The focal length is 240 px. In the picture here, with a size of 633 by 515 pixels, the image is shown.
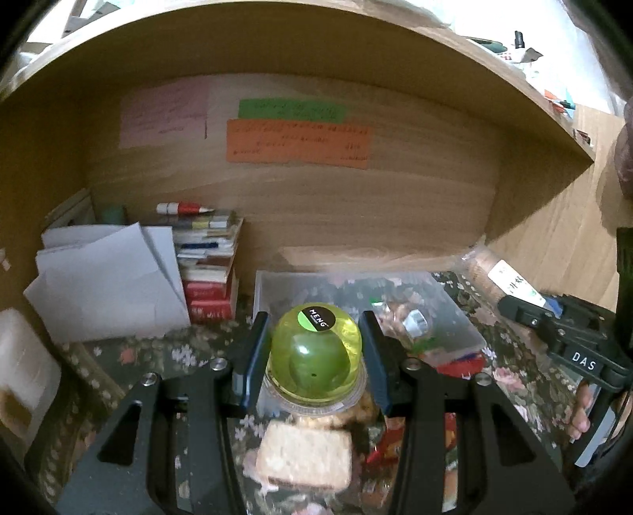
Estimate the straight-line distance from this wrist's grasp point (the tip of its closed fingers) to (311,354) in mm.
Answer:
37

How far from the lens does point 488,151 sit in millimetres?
354

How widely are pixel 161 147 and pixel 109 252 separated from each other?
6.52 inches

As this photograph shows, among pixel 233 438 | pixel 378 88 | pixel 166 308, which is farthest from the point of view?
pixel 378 88

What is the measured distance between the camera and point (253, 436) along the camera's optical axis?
0.605 ft

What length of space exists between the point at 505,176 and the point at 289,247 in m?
0.460

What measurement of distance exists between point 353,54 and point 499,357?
44.2cm

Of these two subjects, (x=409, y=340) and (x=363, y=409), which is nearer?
(x=363, y=409)

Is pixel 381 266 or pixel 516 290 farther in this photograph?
pixel 381 266

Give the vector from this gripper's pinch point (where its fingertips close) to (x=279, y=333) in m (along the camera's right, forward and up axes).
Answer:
(-0.016, -0.025, 0.001)

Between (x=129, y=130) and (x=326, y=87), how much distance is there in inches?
11.22

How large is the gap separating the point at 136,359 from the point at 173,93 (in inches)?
13.09

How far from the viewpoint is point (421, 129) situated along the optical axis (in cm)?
32.1

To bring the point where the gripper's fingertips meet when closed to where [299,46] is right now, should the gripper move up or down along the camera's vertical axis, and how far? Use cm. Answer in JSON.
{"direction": "up", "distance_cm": 22.9}

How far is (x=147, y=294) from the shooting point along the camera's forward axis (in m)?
0.234

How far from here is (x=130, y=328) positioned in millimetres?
229

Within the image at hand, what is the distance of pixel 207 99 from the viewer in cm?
24.9

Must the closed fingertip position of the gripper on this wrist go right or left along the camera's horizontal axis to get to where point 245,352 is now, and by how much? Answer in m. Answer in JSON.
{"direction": "left", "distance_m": 0.027}

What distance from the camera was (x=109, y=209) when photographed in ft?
0.906

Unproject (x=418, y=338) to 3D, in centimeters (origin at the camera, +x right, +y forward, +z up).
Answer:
(12.4, 26.8, -9.9)

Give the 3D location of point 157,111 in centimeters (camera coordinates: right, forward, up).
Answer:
(-21.6, 23.6, 19.9)

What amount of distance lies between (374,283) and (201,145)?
1.139 feet

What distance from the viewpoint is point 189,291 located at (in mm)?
276

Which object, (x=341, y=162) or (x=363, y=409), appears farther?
(x=341, y=162)

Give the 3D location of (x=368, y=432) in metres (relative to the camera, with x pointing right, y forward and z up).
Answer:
(0.050, 0.189, -0.170)

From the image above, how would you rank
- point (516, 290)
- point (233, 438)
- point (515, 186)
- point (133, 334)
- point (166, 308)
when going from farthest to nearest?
point (515, 186)
point (166, 308)
point (133, 334)
point (233, 438)
point (516, 290)

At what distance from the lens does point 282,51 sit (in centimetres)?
17.4
